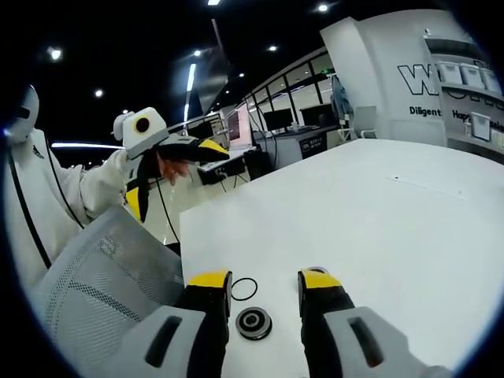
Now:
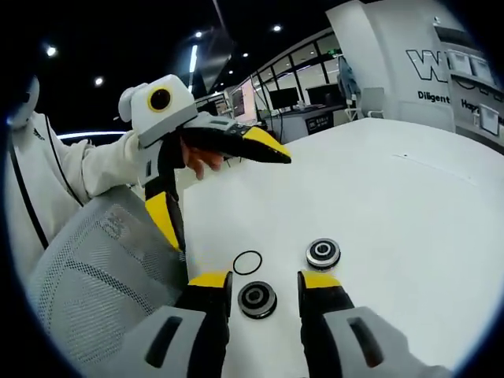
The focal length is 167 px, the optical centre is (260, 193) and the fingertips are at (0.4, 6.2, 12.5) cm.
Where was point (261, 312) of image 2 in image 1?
[257, 334]
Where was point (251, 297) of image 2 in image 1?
[248, 321]
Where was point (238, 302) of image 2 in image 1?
[236, 326]
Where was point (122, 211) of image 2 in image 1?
[121, 233]
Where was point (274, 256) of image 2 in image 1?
[268, 281]
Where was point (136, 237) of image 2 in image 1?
[132, 257]
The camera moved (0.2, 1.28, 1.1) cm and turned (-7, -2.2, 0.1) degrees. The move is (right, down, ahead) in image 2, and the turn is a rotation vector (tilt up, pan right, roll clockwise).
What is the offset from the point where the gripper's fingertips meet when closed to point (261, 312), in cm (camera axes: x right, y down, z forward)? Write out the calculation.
In image 1: (257, 334)
Lens distortion: too large to triangulate
Depth ≈ 13.6 cm
Right of the camera ≈ 0.1 cm
Down from the camera ≈ 12.0 cm
Offset = (right, down, depth) − fingertips = (0.1, 12.0, 13.6) − (0.4, 6.2, 12.5) = (-0.3, 5.8, 1.1) cm
Is that point where the fingertips would close? no
